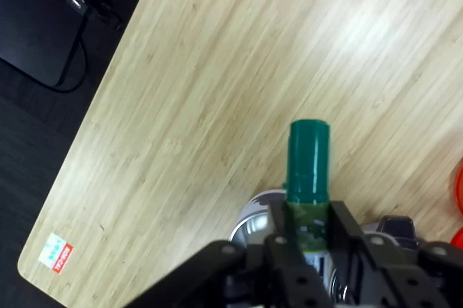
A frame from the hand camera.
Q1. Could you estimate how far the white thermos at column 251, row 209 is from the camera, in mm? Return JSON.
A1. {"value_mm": 357}

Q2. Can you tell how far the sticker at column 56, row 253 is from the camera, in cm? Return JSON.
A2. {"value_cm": 50.3}

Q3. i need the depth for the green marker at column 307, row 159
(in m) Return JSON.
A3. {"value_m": 0.157}

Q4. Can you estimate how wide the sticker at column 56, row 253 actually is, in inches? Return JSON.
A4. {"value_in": 1.5}

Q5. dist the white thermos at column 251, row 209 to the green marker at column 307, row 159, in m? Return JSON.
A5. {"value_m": 0.204}

